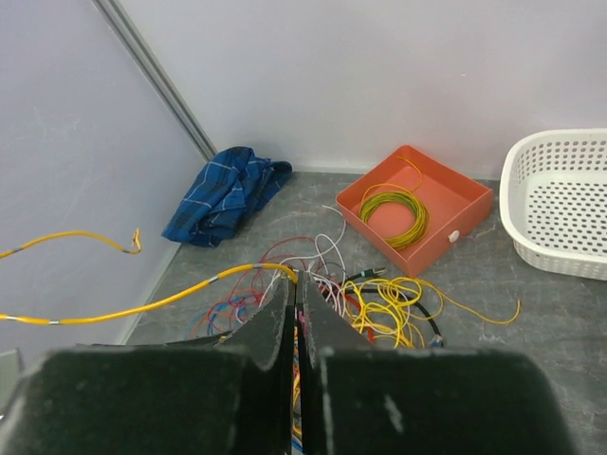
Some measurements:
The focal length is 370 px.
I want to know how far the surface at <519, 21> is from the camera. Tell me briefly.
48.6 cm, roughly.
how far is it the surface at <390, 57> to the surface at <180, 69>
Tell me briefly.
Estimated: 44.0 cm.
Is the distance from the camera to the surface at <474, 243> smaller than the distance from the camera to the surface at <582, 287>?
No.
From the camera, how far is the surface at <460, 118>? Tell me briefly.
Maybe 63.4 cm.
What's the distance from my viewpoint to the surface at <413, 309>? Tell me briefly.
57.7 cm from the camera.
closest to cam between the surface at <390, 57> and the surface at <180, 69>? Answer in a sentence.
That's the surface at <390, 57>.
